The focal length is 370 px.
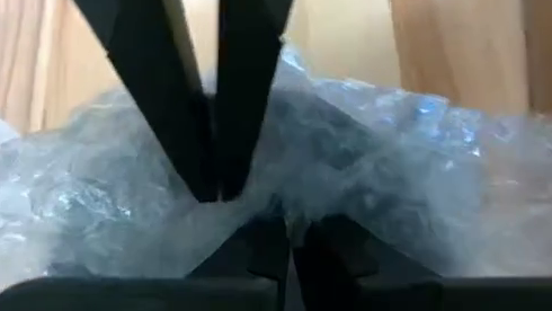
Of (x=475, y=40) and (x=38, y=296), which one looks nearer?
(x=38, y=296)

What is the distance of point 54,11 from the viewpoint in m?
0.130

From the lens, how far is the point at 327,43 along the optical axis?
13.2 cm

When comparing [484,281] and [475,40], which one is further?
[475,40]

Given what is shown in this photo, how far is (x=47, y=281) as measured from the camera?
35 millimetres

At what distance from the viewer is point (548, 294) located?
37 mm

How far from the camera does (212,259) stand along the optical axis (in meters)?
0.063

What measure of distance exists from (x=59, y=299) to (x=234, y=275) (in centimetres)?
2.9

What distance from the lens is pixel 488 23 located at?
134 millimetres

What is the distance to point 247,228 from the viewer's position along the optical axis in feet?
0.250

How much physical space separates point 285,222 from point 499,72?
0.339 ft

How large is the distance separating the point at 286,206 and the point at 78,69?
0.093 meters

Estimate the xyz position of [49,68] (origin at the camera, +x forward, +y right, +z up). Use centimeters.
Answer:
(12.8, -8.2, 3.2)

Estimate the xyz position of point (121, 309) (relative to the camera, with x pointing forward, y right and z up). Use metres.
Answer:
(0.035, -0.015, -0.015)

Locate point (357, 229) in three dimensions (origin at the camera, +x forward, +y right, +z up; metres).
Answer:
(0.077, 0.017, -0.015)

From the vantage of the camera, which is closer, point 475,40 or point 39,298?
point 39,298

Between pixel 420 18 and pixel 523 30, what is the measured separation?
0.038 m

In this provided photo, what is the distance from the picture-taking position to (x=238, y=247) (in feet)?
0.222

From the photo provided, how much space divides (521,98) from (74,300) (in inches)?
5.86

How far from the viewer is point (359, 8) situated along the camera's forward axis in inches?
5.23

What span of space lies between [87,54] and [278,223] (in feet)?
0.324
